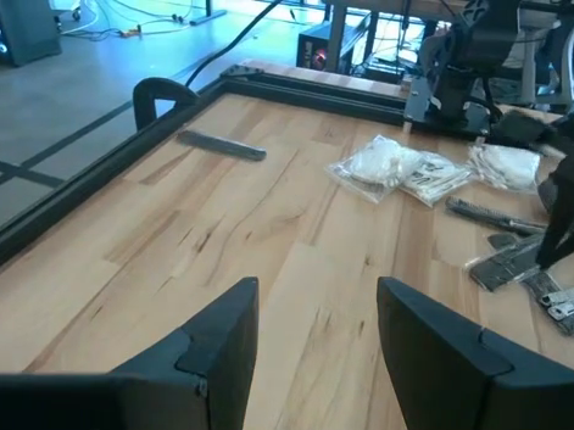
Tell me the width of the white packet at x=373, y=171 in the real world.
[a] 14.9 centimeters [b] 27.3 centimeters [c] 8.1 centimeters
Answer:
[c] 8.1 centimeters
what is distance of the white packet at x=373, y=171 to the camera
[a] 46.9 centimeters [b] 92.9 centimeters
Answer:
[a] 46.9 centimeters
